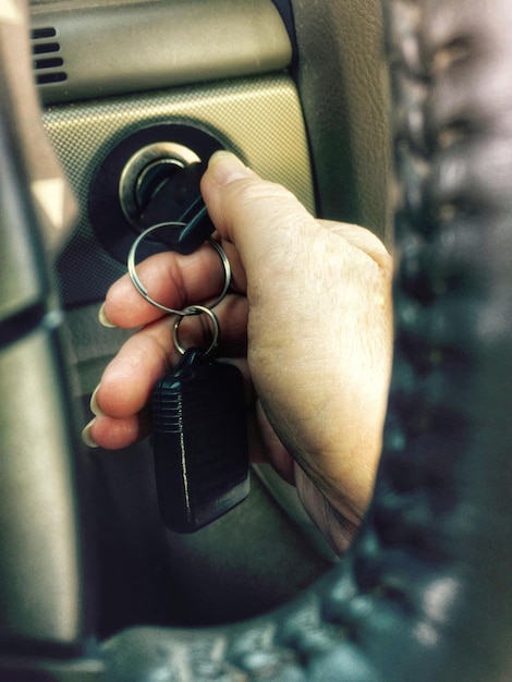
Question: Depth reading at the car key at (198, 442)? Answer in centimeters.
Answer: 33.7

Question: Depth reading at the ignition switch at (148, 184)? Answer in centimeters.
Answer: 37.7

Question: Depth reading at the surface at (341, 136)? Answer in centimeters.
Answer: 37.2

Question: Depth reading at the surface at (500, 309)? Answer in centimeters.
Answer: 18.5

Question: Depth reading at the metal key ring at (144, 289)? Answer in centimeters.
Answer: 37.0

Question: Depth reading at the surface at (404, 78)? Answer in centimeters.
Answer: 19.0

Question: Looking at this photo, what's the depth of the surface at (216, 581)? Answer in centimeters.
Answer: 41.9

